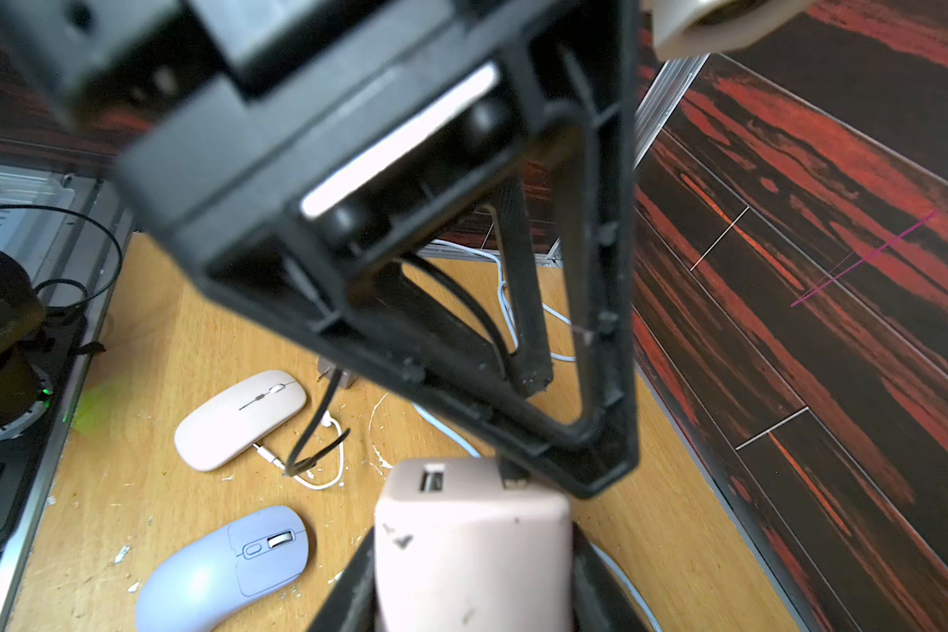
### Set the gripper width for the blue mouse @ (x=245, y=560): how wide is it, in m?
Roughly 0.06 m.

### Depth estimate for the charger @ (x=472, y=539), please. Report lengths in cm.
Roughly 7 cm.

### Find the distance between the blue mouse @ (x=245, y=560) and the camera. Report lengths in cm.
Roughly 28 cm.

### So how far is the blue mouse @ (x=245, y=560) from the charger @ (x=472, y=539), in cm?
Roughly 29 cm.

